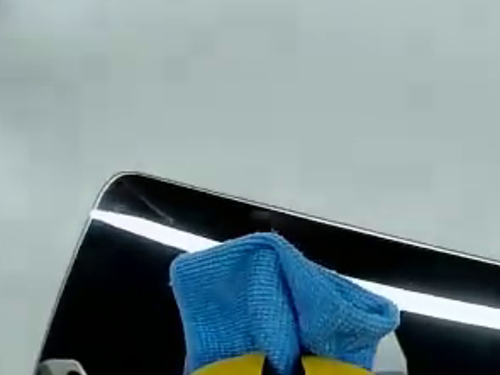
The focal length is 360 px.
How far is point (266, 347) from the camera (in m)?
0.103
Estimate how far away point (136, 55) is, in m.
0.230
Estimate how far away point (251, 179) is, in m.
0.168
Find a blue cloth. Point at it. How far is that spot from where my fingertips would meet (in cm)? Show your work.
Where the fingertips would meet: at (293, 344), depth ≈ 12.8 cm
Blue cloth: at (250, 294), depth ≈ 11.3 cm
Ahead = object depth − fingertip depth = 11.3 − 12.8 = -1.5 cm
Right of the fingertips ≈ -1.6 cm
Down from the fingertips ≈ -2.4 cm
Total distance = √(ahead² + right² + down²) = √((-1.5)² + (-1.6)² + (-2.4)²) = 3.3 cm
